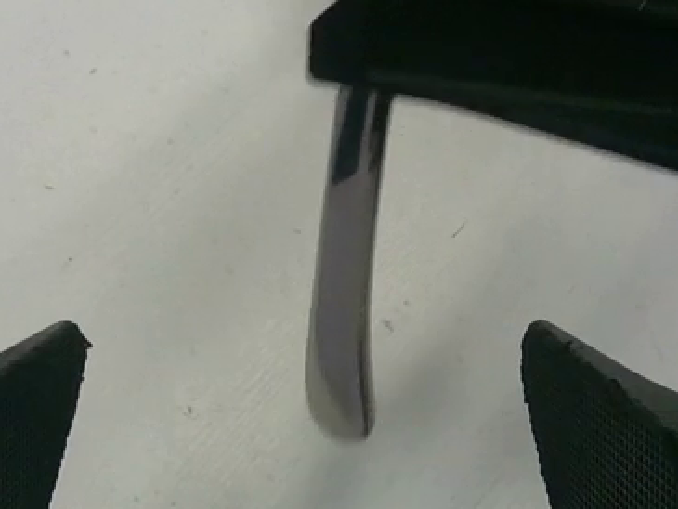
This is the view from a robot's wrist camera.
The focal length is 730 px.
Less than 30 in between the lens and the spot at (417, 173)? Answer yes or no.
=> yes
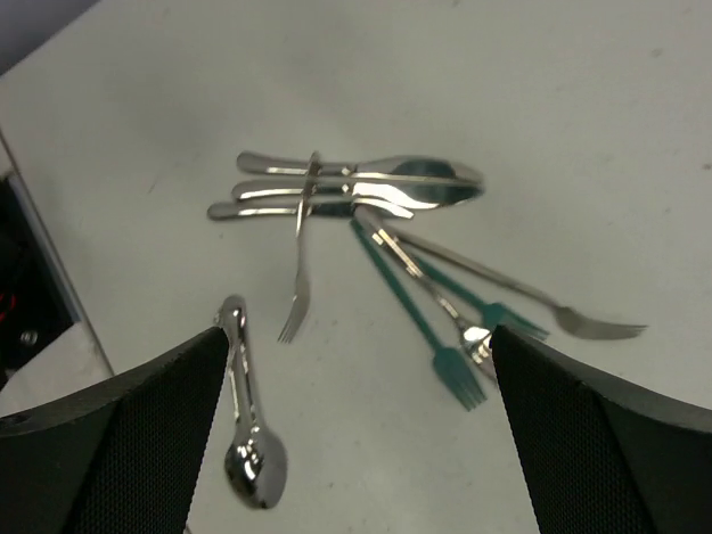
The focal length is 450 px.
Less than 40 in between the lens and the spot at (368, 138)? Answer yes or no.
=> yes
